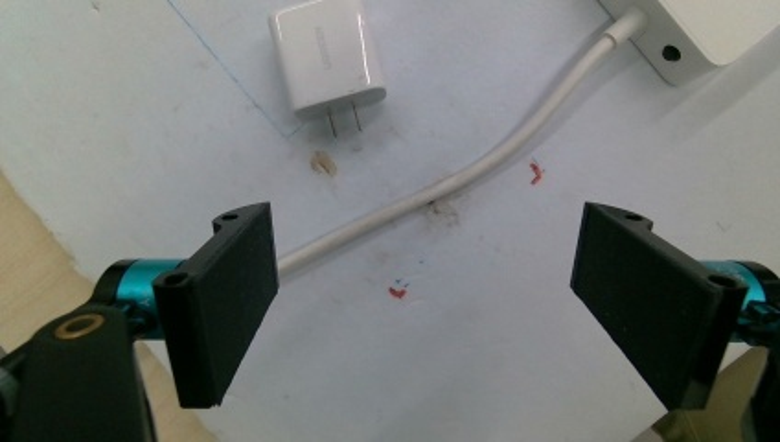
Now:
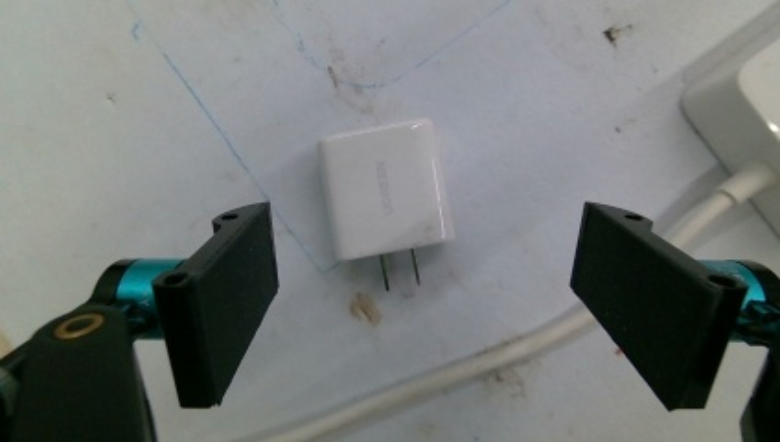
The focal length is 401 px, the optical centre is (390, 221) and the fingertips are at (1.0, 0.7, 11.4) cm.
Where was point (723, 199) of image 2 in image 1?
[607, 41]
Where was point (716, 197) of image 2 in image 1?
[602, 40]
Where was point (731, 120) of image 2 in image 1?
out of view
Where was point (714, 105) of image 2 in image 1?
out of view
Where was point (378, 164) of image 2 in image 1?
[316, 29]
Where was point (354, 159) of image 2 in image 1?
[297, 27]
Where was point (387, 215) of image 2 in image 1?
[327, 69]
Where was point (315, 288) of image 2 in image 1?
[281, 150]
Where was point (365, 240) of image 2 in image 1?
[311, 91]
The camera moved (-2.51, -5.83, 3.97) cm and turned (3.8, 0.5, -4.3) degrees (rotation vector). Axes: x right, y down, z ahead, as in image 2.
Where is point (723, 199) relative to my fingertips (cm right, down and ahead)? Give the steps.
Match in image 1: (607, 41)
Lens distortion: small
With the camera's turn undone = (607, 41) rotated by (-3.8, -0.5, 4.3) degrees = (609, 89)
Parallax in x = 609 − 723 = -114 px
Pixels from centre = 609 − 390 = 219 px
Depth = (focal length × move right − pixels from centre × move ahead) ÷ parallax = (401 × (-2.51) − 219 × 3.97) ÷ (-114) = (-1006.51 − 869.43) ÷ (-114) = -1875.94 ÷ (-114) = 16.5 cm
Right of the camera ≈ 13.9 cm
Down from the camera ≈ -0.9 cm
From the fingertips = (right, down, depth) − fingertips = (13.9, -0.9, 16.5) − (1.0, 0.7, 11.4) = (12.9, -1.6, 5.1) cm
Between the fingers? no
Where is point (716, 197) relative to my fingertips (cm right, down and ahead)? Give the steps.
Match in image 1: (602, 40)
Lens distortion: small
With the camera's turn undone = (602, 40) rotated by (-3.8, -0.5, 4.3) degrees = (604, 87)
Parallax in x = 604 − 716 = -112 px
Pixels from centre = 604 − 390 = 214 px
Depth = (focal length × move right − pixels from centre × move ahead) ÷ parallax = (401 × (-2.51) − 214 × 3.97) ÷ (-112) = (-1006.51 − 849.58) ÷ (-112) = -1856.09 ÷ (-112) = 16.6 cm
Right of the camera ≈ 13.7 cm
Down from the camera ≈ -1.0 cm
From the fingertips = (right, down, depth) − fingertips = (13.7, -1.0, 16.6) − (1.0, 0.7, 11.4) = (12.7, -1.7, 5.2) cm
Between the fingers? no
